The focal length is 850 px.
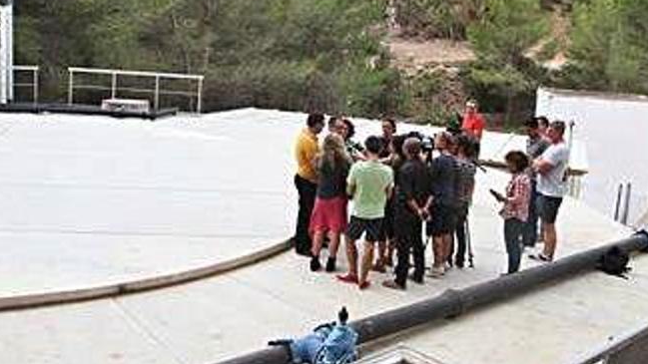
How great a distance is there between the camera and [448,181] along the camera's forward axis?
799 centimetres

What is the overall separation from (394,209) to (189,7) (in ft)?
73.7

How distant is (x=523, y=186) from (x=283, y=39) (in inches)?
923

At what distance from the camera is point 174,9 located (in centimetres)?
2818

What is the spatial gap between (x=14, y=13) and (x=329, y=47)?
38.4ft

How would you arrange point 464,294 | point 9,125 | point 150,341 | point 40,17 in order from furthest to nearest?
point 40,17
point 9,125
point 464,294
point 150,341

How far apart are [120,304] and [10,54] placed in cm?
1556

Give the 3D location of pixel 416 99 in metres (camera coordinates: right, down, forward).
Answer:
(4.30, -3.84, 39.58)

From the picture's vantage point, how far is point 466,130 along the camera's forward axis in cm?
1216

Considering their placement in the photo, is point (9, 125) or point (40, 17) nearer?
point (9, 125)

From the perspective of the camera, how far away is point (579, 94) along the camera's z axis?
20524 mm

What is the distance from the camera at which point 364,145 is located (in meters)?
7.95

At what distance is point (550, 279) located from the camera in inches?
341

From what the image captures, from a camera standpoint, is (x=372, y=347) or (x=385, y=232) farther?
(x=385, y=232)

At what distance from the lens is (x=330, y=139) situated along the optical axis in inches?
306

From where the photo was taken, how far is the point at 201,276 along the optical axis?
7.97m

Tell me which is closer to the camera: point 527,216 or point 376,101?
point 527,216

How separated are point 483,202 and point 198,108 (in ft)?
40.5

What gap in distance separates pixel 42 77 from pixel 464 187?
2177 cm

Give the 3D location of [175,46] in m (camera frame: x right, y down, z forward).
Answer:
(-5.04, -4.60, 28.61)

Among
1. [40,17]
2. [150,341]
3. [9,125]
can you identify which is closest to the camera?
[150,341]

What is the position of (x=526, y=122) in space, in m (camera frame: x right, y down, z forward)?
(2.19, -0.65, 9.30)

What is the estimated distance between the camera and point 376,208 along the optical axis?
7.52 metres
